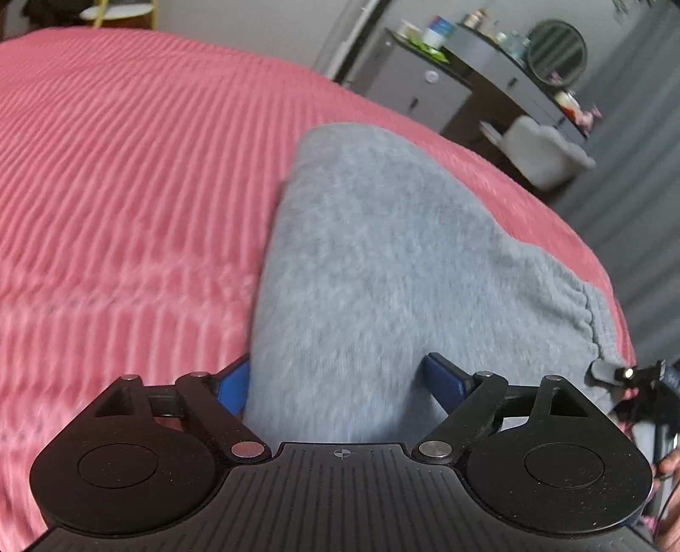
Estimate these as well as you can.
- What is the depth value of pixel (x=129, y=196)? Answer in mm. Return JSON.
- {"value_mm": 165}
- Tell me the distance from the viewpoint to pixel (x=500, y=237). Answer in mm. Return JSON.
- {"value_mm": 219}
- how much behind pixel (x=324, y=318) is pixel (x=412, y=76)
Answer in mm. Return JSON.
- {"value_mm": 985}
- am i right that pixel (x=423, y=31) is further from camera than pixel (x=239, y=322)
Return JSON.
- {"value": true}
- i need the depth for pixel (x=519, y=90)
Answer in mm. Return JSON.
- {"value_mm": 1115}
